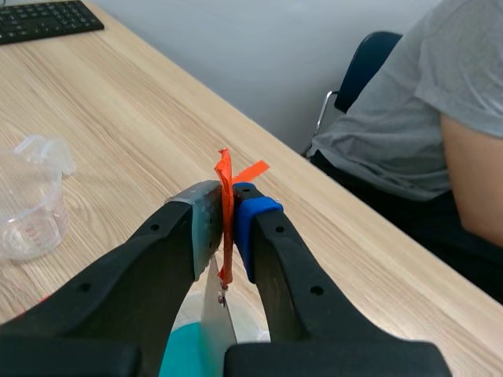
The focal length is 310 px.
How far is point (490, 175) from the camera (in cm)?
47.0
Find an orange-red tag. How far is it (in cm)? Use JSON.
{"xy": [225, 206], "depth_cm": 12.0}
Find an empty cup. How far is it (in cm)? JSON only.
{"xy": [31, 196], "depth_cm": 36.8}
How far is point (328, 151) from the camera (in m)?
0.751
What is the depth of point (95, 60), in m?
0.579
